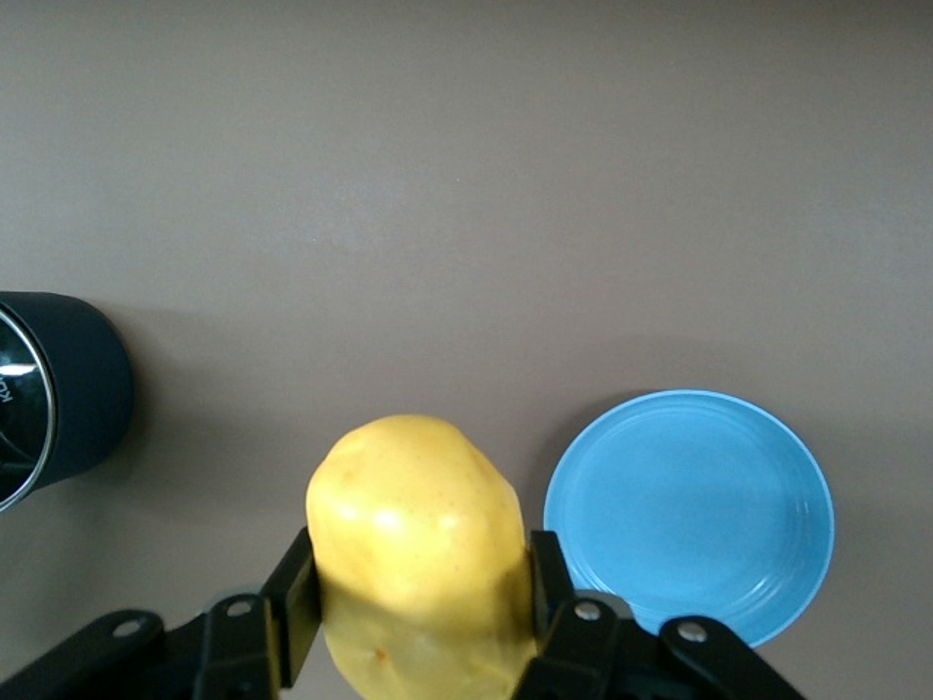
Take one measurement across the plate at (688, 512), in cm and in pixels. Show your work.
Actual span ≈ 19.5 cm
Edge pixels: (575, 439), (818, 589)
Span in the image = √((818 − 575)² + (589 − 439)²) = 286 px
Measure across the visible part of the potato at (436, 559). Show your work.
Actual span ≈ 5.2 cm
Edge pixels: (319, 576), (528, 546)
Span in the image = √((528 − 319)² + (576 − 546)²) = 211 px
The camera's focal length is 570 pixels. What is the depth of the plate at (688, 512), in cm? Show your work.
Distance from the camera = focal length × actual span ÷ span in the image = 570 × 19.5 ÷ 286 = 38.9 cm
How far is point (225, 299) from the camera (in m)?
0.457
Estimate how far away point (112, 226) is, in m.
0.465
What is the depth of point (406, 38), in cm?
41.9
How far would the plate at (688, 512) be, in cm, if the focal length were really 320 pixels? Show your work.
Distance from the camera = focal length × actual span ÷ span in the image = 320 × 19.5 ÷ 286 = 21.8 cm
